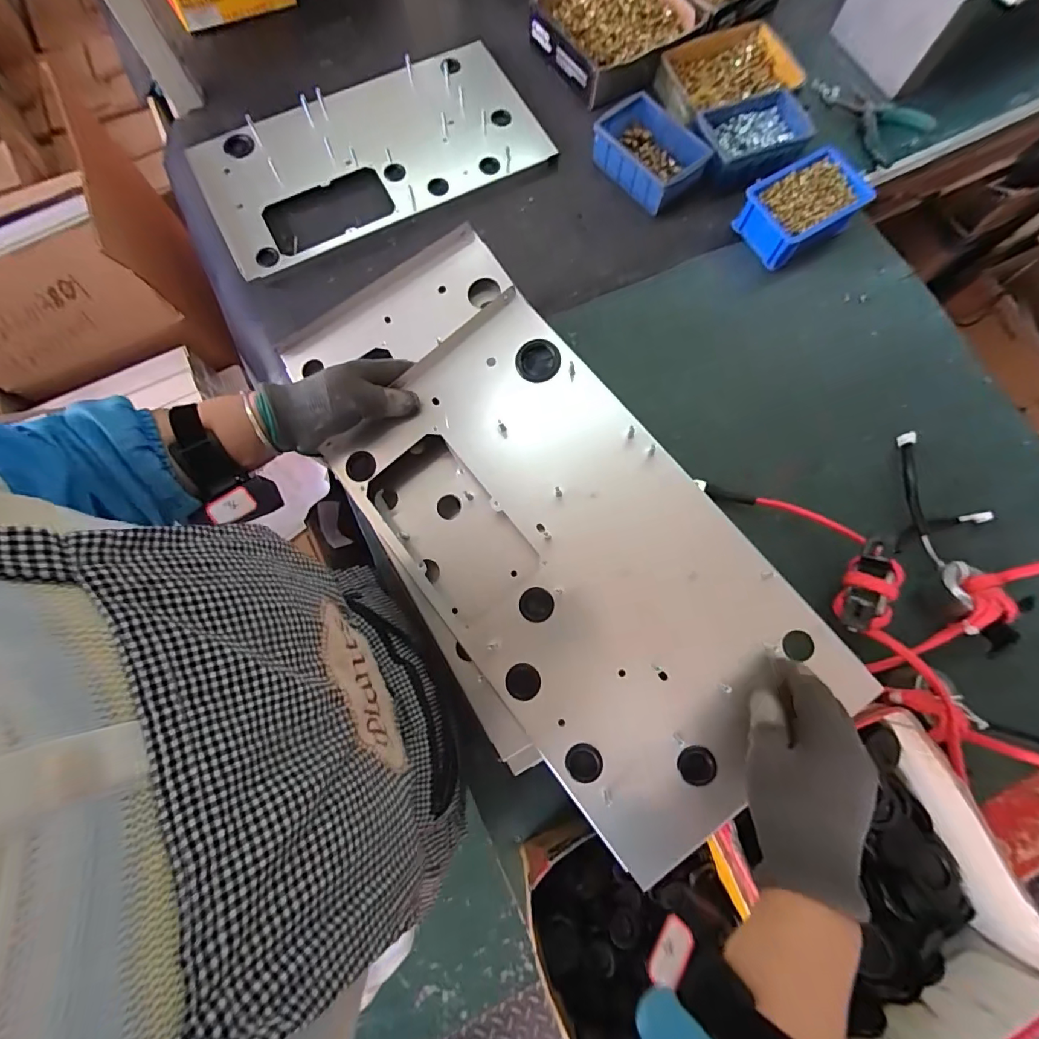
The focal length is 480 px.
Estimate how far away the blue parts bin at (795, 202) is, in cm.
64.4
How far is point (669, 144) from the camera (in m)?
0.633
